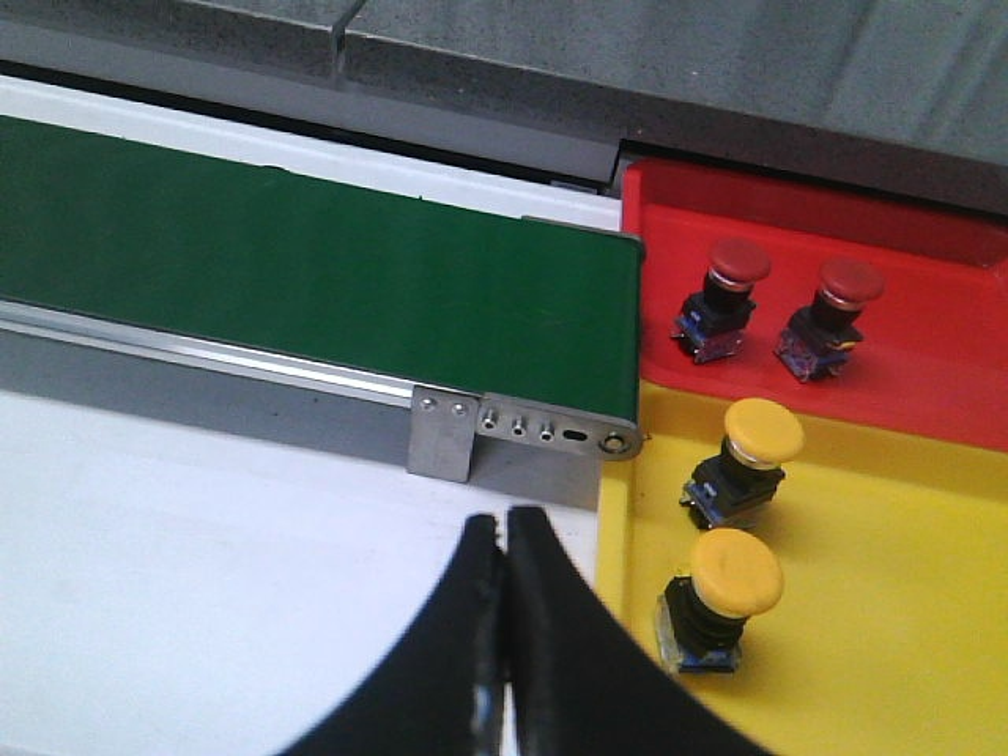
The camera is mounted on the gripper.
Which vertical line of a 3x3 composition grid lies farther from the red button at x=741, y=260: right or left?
left
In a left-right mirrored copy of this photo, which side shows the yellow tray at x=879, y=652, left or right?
left
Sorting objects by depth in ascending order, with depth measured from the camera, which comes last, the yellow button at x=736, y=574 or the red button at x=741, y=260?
the red button
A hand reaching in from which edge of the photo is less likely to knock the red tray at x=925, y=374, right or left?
left
